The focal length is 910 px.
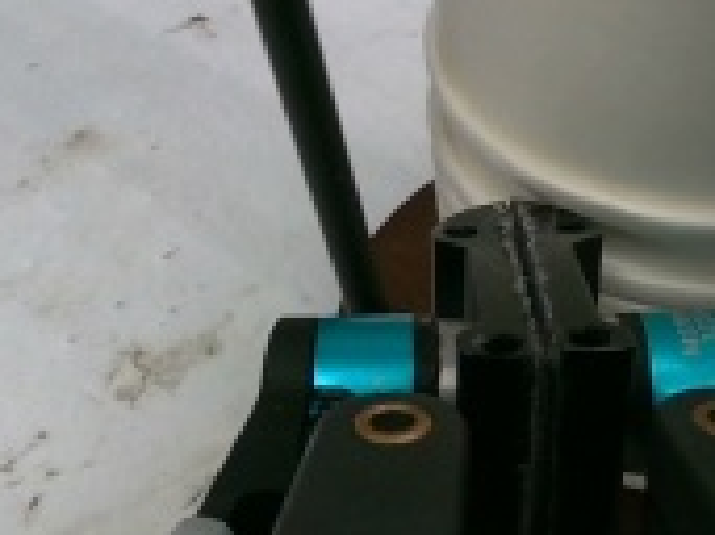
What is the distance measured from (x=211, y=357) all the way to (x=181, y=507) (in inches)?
1.22

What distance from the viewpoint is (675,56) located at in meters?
0.083

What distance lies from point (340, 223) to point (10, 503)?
7.9 cm

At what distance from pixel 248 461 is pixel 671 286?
0.158 feet

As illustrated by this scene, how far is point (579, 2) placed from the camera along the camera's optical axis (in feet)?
0.291

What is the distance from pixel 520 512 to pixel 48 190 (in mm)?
164

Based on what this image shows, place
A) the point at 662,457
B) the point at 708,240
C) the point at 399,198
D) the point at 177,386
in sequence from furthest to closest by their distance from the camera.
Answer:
the point at 399,198, the point at 177,386, the point at 708,240, the point at 662,457

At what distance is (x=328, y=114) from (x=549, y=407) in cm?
5.7

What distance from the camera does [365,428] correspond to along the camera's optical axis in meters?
0.064

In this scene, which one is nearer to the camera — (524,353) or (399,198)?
(524,353)

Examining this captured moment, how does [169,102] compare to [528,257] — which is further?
[169,102]

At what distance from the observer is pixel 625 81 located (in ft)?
0.273

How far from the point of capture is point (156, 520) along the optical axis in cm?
14.9

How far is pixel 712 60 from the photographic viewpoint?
8.1cm

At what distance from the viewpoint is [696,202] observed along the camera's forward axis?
84mm

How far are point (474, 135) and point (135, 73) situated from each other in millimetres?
158

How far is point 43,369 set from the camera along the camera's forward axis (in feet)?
0.575

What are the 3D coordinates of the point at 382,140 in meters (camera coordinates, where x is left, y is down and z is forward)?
(-0.006, -0.028, 0.207)

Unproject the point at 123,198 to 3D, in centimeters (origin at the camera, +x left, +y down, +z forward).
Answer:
(5.1, -1.5, 20.6)

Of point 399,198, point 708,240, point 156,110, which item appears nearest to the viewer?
point 708,240

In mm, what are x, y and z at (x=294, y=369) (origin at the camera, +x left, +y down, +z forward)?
(5, 9, 76)

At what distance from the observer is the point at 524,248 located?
8.8 cm
